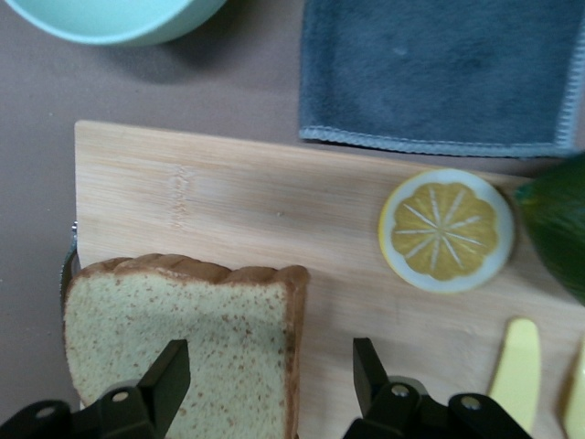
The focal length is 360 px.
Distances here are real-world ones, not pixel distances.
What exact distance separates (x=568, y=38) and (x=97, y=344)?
28.0cm

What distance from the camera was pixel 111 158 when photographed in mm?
198

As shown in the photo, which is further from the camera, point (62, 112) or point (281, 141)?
point (62, 112)

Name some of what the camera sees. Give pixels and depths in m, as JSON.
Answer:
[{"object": "round lemon slice", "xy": [447, 230], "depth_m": 0.161}]

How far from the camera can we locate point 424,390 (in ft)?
0.544

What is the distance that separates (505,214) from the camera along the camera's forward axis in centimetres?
15.4

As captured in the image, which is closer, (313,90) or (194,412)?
(313,90)

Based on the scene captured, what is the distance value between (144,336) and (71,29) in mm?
154

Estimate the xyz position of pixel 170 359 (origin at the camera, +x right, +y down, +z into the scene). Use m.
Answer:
(-0.047, 0.053, 0.134)

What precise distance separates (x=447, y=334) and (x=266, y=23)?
18.0 cm

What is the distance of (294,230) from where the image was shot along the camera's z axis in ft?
0.599

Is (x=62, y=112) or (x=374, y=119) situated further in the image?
(x=62, y=112)

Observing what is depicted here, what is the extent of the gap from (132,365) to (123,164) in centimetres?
11.6

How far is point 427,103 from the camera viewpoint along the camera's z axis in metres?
0.163

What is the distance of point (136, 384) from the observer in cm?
11.7

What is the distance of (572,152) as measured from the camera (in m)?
0.154

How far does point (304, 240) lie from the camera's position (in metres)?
0.182

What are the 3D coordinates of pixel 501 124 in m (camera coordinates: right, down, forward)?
(0.093, -0.043, 0.158)
